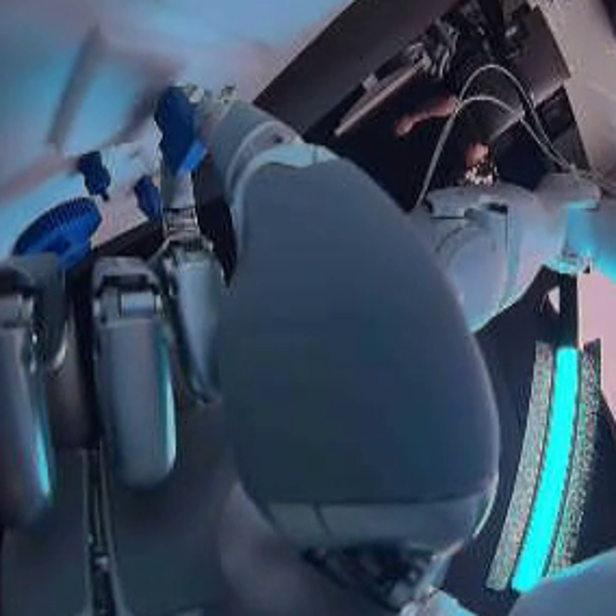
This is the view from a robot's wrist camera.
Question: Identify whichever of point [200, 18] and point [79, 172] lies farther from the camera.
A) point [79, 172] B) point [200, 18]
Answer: A

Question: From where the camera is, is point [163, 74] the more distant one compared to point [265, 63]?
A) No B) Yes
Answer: A

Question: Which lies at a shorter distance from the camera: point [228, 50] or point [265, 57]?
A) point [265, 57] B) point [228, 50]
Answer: B

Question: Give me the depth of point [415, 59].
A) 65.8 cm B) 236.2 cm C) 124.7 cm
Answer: C

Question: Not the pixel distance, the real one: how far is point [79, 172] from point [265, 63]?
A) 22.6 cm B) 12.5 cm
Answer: B

